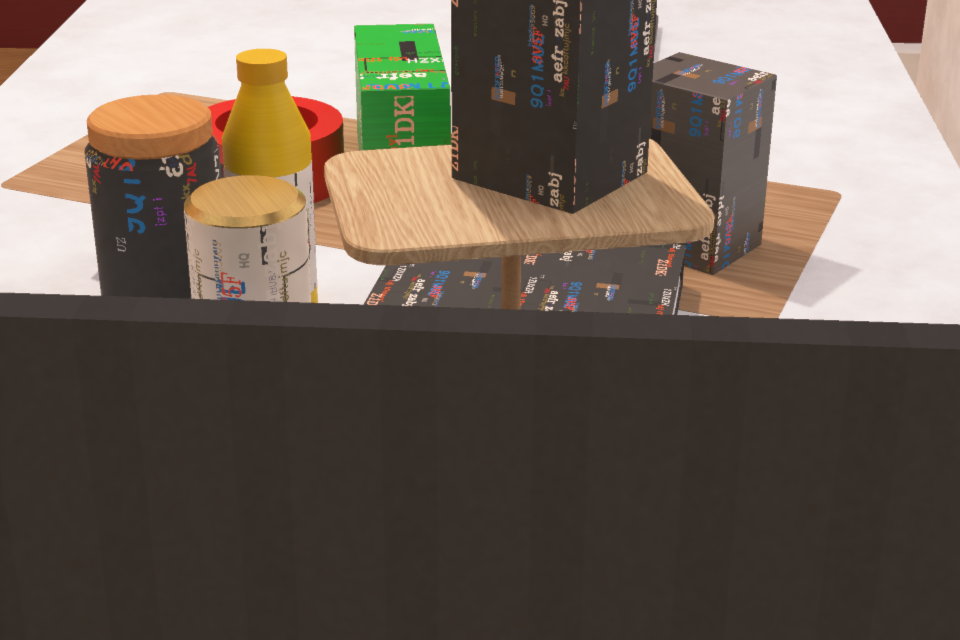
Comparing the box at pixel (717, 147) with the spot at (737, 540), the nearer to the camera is the spot at (737, 540).
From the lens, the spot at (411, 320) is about 596 mm away.
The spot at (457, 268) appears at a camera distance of 1002 mm.
